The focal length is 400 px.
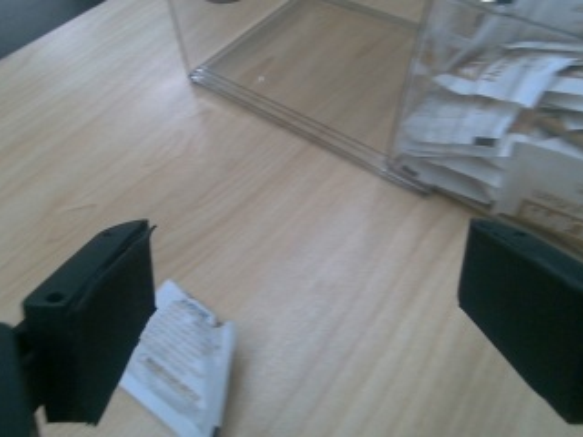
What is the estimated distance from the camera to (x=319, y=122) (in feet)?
0.85

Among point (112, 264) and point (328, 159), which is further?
point (328, 159)

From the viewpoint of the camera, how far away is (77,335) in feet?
0.20

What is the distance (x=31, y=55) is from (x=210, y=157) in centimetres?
19.8

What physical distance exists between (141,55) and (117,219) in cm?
15.8

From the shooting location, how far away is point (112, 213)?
220 mm

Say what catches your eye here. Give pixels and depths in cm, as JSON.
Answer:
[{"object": "table", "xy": [15, 172], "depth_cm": 23.8}]

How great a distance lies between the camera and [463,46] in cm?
21.1

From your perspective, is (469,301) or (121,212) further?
(121,212)

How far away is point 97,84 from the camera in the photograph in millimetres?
285

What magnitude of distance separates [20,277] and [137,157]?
95 millimetres

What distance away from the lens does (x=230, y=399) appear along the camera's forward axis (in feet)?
0.55

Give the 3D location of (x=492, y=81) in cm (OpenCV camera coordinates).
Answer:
(9.7, -6.7, 19.8)

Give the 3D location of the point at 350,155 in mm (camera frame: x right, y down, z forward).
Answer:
(35, -38, 242)

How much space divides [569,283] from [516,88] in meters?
0.15

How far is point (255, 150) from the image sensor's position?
0.810 feet

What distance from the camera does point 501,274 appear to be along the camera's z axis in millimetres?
89

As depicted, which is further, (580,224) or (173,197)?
(173,197)
